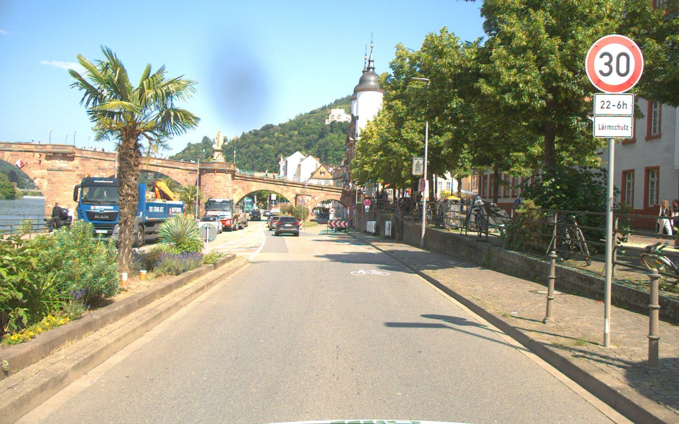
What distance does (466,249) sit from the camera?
60.5 feet

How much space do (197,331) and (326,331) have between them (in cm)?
165

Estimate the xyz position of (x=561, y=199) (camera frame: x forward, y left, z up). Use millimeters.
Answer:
(13756, -5200, 212)

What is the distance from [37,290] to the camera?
5910 millimetres

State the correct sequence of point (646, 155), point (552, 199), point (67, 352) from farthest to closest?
1. point (646, 155)
2. point (552, 199)
3. point (67, 352)

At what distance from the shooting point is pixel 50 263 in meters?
6.03

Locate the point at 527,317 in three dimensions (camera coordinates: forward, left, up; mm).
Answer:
(7728, -2471, -1404)

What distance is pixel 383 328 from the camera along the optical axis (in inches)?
300

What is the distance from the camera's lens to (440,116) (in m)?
15.9

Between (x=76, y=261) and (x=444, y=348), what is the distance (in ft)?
15.3

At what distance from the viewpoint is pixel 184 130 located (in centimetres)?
1050

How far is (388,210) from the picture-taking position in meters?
44.9

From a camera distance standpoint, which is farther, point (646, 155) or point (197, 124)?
point (646, 155)

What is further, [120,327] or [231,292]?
[231,292]

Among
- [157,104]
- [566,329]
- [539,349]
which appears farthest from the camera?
[157,104]

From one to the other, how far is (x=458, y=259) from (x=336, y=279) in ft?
22.0

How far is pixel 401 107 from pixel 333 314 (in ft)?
72.6

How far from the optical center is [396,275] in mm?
14330

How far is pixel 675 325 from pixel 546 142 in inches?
324

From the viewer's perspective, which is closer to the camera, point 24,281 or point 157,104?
point 24,281

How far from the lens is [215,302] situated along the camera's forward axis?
9693 millimetres

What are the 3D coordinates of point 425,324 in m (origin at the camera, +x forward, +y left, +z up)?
(7.75, -1.09, -1.50)

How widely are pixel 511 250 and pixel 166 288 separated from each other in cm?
880
